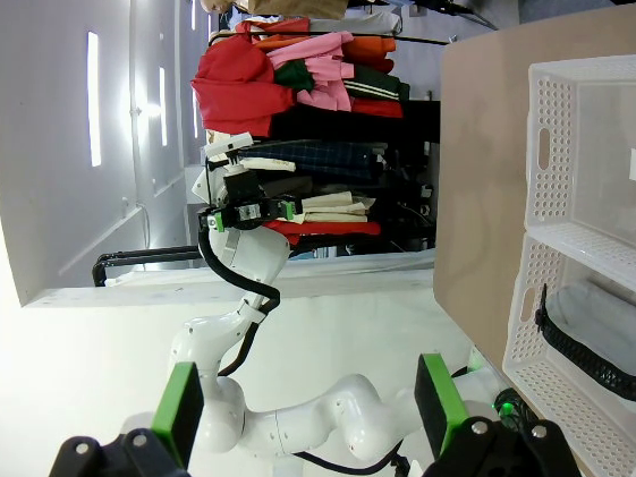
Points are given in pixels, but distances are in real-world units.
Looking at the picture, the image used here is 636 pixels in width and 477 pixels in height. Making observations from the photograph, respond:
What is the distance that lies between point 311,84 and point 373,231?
0.839 metres

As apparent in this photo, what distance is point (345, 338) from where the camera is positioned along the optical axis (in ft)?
6.417

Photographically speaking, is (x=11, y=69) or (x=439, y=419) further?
(x=11, y=69)

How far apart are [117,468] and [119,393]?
216.0cm

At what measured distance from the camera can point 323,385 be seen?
79.09 inches

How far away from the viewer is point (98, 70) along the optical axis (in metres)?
2.681

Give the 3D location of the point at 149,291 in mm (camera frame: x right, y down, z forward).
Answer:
(-857, 268, 1956)

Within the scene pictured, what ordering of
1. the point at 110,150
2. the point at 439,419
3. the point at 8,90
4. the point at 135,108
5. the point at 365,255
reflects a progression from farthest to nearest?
the point at 135,108 > the point at 110,150 > the point at 365,255 > the point at 8,90 > the point at 439,419

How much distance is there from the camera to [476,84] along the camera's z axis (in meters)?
0.695

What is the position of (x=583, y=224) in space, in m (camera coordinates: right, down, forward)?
(0.346, -0.020, 0.459)

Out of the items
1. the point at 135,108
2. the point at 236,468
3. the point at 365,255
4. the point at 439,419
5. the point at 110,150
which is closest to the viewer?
the point at 439,419

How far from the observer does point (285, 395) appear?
1.984 metres

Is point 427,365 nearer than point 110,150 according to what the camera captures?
Yes

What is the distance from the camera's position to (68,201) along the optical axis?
7.611ft

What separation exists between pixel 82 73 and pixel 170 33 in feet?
8.595

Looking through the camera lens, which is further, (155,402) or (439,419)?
(155,402)

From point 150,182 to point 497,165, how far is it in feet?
13.058

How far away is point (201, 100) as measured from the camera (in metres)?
1.732

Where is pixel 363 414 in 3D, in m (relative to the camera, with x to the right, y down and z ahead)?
(0.099, 0.373, 0.818)

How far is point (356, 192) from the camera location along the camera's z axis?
202.0 centimetres

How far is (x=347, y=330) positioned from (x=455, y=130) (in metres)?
1.332

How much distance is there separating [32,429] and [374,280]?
2241mm

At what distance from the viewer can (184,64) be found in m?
5.161
